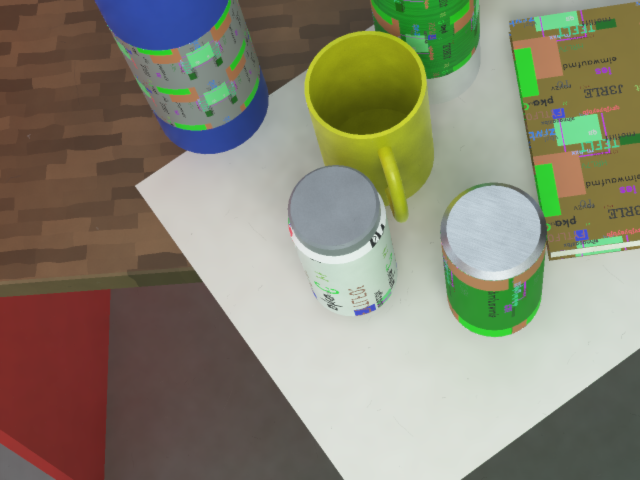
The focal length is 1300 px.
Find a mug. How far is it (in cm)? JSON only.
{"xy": [372, 102], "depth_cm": 97.1}
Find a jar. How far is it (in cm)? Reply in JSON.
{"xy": [343, 239], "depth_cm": 80.9}
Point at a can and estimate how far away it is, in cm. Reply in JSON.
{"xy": [494, 258], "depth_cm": 79.8}
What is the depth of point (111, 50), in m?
1.036
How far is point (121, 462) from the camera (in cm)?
168.8
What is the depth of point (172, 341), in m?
1.742
